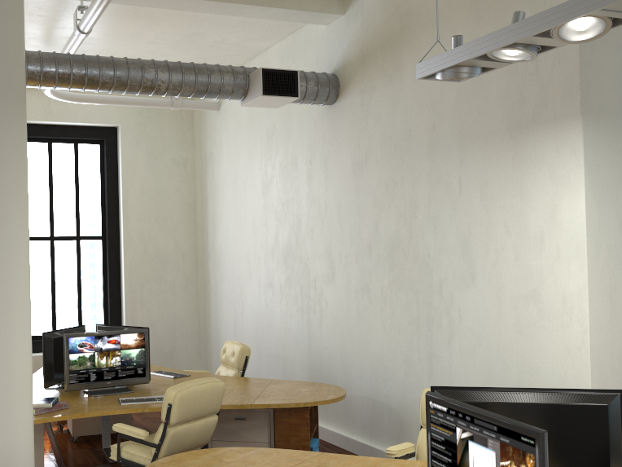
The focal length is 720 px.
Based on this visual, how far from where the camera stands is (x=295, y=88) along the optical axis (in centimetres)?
689

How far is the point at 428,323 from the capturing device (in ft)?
20.5

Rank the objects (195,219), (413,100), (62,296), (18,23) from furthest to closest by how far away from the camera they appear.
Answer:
(62,296), (195,219), (413,100), (18,23)

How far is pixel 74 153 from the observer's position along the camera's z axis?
10.4 m

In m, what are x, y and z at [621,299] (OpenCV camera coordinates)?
(1.97, 0.43, 5.07)

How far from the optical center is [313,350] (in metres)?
7.90

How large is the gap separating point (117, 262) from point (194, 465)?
690 cm

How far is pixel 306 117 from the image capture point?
7996 millimetres

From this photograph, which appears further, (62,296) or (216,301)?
(62,296)

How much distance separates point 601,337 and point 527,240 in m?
0.80

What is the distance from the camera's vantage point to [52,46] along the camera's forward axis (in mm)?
8065

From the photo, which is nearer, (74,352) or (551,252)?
(551,252)

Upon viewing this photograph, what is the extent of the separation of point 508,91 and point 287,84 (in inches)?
85.9

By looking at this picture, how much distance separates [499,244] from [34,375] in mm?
4777

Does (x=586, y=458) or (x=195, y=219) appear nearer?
(x=586, y=458)

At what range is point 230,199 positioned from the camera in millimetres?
9787

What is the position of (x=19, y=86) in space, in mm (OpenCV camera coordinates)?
(-1504, -765, 3575)

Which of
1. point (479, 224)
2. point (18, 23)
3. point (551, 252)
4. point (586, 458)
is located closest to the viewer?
point (586, 458)

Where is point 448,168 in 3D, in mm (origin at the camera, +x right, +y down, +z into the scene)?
(1067, -515, 6045)

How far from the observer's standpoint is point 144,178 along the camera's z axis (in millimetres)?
10565

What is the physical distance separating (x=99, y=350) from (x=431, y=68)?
382 cm

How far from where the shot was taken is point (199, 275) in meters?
10.9

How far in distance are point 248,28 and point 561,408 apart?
5785mm
